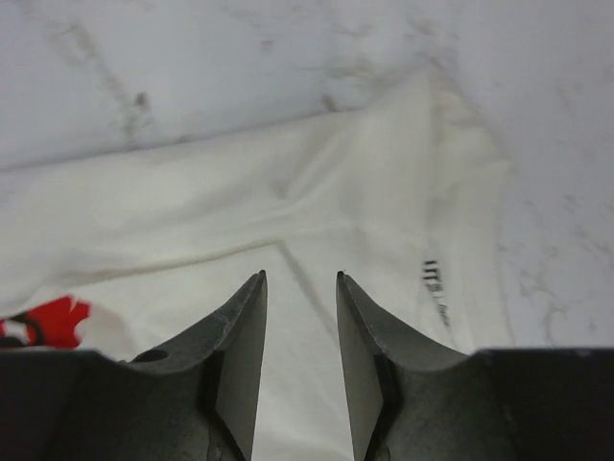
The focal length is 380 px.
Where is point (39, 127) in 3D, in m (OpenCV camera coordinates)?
(-0.191, -0.075, 0.268)

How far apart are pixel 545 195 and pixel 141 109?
0.891 ft

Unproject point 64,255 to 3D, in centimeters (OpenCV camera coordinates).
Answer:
(-17.7, 1.8, 27.3)

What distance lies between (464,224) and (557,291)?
2.87 inches

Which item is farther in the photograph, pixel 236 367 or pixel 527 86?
pixel 527 86

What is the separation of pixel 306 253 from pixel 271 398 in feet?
0.35

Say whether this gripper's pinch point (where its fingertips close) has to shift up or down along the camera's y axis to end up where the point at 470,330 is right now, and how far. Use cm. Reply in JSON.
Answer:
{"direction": "down", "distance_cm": 4.5}

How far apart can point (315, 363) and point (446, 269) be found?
109mm

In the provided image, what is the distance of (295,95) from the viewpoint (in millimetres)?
245

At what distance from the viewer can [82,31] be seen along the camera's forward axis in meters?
0.26

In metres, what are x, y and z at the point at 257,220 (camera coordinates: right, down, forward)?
(-0.032, -0.007, 0.255)

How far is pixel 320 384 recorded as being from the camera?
0.26 m

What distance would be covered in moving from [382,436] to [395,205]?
0.19m

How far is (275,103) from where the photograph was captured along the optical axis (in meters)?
0.25

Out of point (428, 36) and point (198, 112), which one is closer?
point (428, 36)

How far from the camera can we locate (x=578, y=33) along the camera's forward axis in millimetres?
222

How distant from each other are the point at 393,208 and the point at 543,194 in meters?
0.09

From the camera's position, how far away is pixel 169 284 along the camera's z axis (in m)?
0.27

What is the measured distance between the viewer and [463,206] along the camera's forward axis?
0.24m

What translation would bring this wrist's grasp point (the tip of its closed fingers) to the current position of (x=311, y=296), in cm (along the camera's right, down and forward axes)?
(0.6, 2.3, 10.6)

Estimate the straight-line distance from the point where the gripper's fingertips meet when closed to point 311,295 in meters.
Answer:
0.11

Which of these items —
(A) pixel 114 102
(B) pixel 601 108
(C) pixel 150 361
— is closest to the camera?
(C) pixel 150 361

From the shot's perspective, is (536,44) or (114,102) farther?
(114,102)

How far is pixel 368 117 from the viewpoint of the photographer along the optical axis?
0.24 meters

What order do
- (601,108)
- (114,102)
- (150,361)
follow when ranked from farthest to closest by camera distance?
1. (114,102)
2. (601,108)
3. (150,361)

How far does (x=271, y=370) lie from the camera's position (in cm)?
26.3

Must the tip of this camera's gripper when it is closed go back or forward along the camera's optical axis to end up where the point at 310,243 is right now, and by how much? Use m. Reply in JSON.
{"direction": "forward", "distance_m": 0.103}
